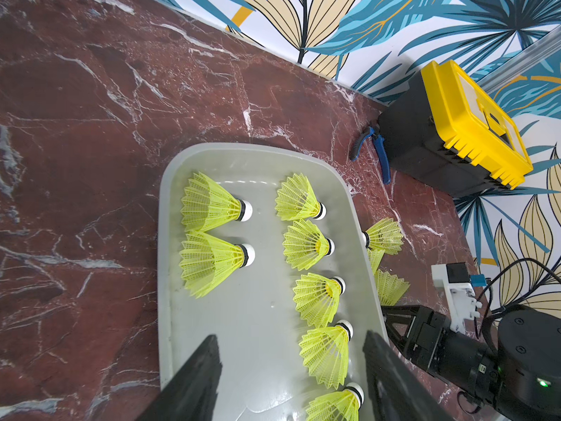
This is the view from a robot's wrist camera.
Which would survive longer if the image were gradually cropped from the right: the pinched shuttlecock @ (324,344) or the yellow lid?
the pinched shuttlecock
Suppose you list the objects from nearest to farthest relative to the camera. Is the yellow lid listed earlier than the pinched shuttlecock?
no
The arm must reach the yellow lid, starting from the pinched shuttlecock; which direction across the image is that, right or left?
right
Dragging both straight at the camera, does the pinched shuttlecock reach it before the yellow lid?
yes
